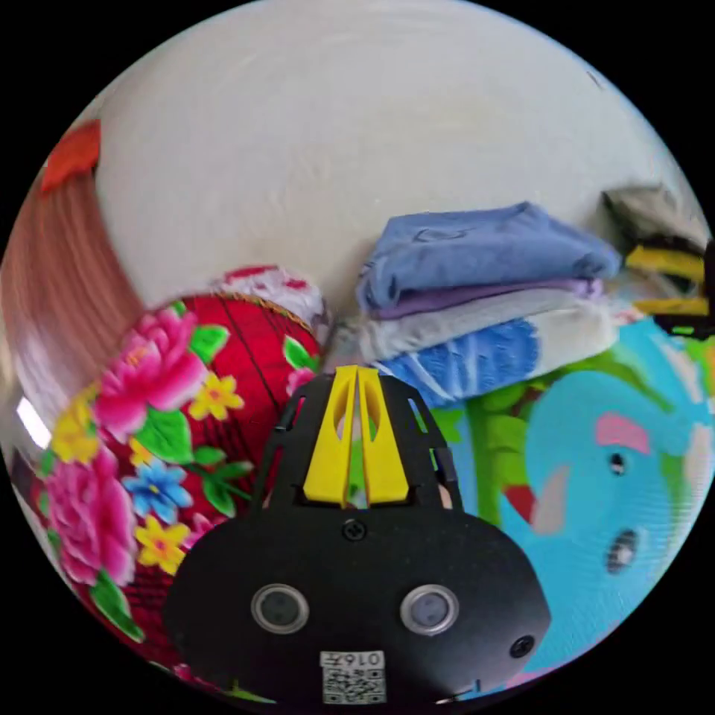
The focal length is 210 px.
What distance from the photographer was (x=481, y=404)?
0.29 metres
